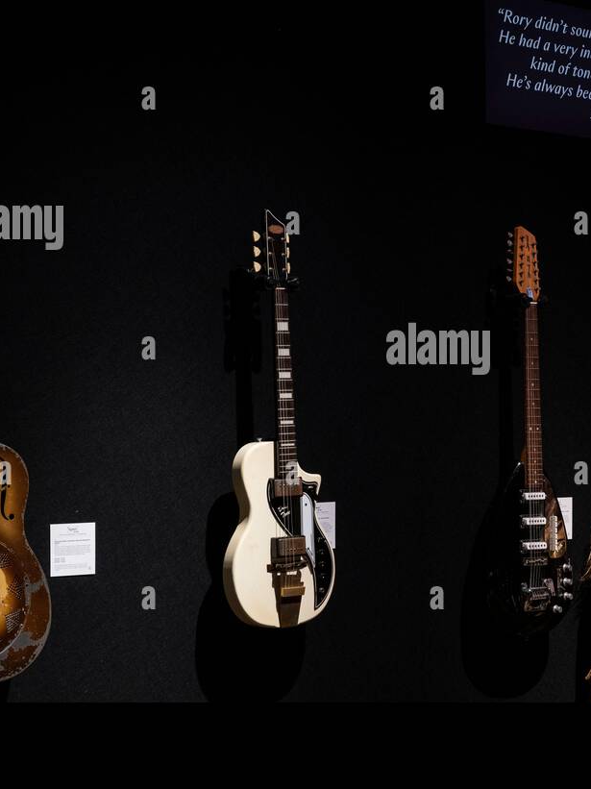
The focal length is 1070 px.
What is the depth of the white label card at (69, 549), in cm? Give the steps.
Opposite edges: (72, 523), (72, 576)
True span ≈ 15.1 cm
Span in the image = 576 - 523 = 53 px
Depth = focal length · true span / span in the image = 1070 · 15.1 / 53 = 304.8 cm
